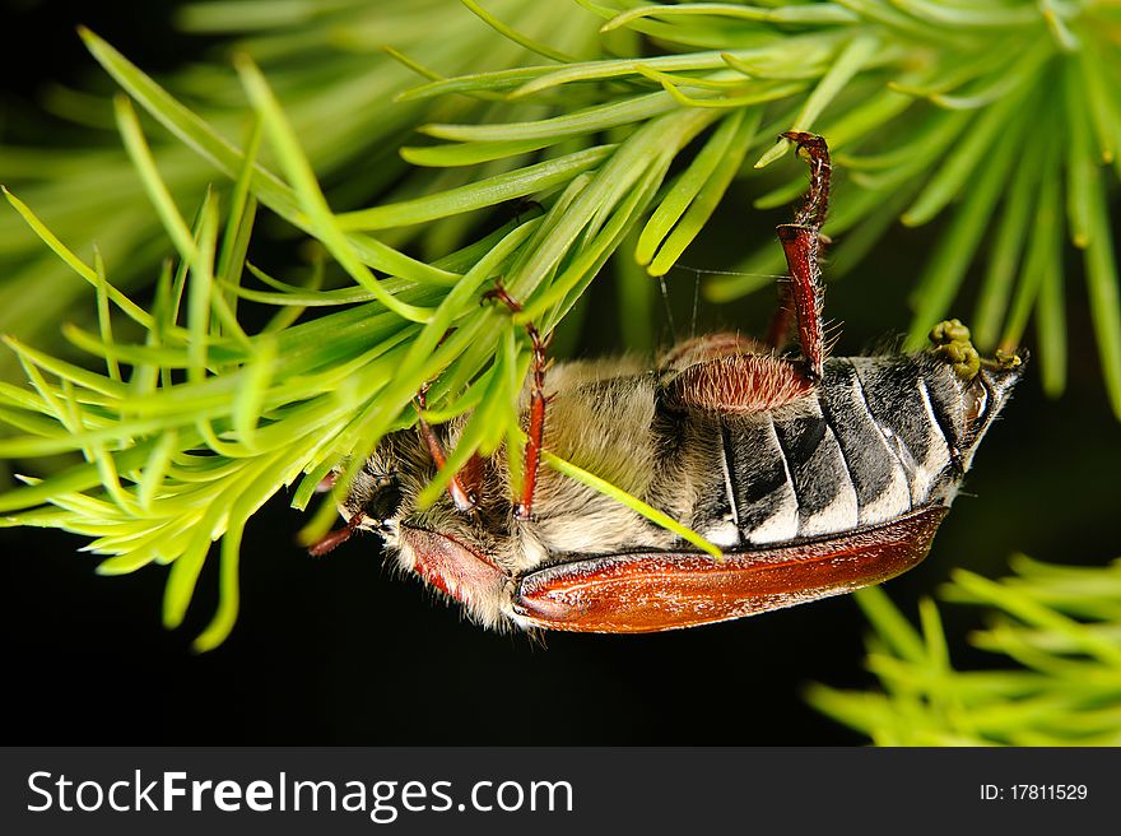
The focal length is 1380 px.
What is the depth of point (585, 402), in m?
0.054
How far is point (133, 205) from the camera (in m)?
0.052
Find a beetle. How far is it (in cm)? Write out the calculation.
Pixel: (699, 464)
Endpoints: (312, 551), (1015, 382)
Size in the image = sqrt((1015 - 312)^2 + (551 - 382)^2) = 723 px
Physical size ≈ 2.8 cm
Depth = focal length * physical size / size in the image = 1380 * 2.8 / 723 = 5.3 cm
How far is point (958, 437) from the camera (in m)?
0.052
